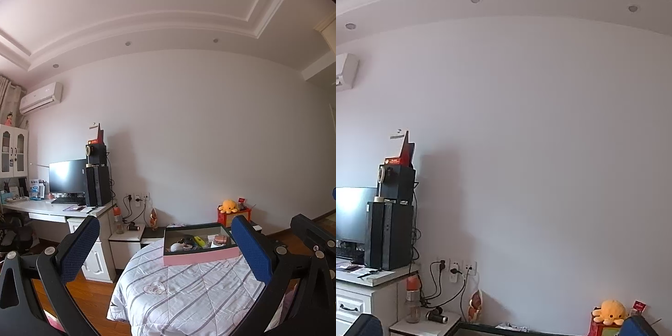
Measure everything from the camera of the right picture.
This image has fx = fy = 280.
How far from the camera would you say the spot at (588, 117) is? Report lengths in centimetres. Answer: I'd say 172.0 cm.
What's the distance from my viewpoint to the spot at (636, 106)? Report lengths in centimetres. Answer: Around 170.0 cm.
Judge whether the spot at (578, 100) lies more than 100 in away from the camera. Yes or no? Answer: No.
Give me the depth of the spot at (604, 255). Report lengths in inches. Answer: It's roughly 59.8 in from the lens.
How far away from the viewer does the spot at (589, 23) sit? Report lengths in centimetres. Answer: Roughly 187.9 cm from the viewpoint.
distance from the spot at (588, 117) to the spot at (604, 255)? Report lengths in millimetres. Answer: The distance is about 847 mm.
